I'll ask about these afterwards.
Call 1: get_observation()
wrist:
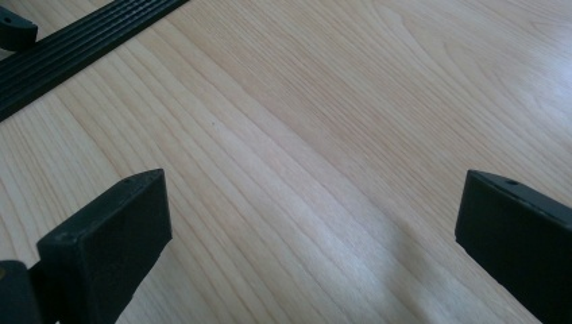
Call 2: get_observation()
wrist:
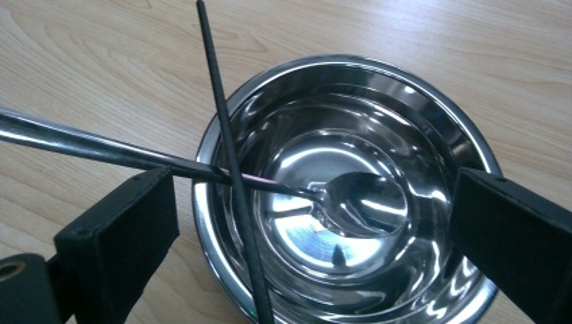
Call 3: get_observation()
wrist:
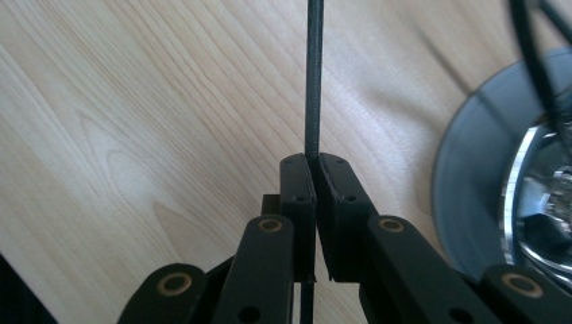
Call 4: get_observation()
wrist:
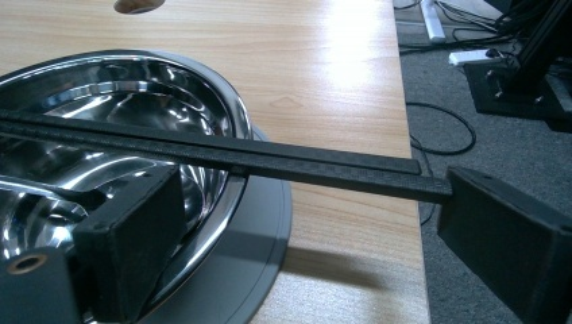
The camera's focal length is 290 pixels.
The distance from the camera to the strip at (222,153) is 0.098 meters.
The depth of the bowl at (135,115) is 0.154 meters.
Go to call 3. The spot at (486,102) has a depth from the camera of 0.163 meters.
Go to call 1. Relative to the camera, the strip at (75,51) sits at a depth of 0.164 meters.
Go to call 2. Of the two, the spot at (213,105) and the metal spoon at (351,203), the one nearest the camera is the metal spoon at (351,203).
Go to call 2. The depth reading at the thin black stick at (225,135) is 0.128 meters.
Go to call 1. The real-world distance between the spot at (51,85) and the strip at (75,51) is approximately 0.023 meters.
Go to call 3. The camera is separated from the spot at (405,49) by 0.167 meters.
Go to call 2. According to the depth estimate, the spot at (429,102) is 0.149 meters from the camera.
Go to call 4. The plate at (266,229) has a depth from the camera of 0.136 meters.
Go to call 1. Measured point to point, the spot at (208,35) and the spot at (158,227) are 0.133 meters apart.
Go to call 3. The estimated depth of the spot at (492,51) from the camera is 0.165 meters.
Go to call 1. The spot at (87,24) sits 0.175 meters from the camera.
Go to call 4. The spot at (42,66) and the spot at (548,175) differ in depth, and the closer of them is the spot at (42,66).
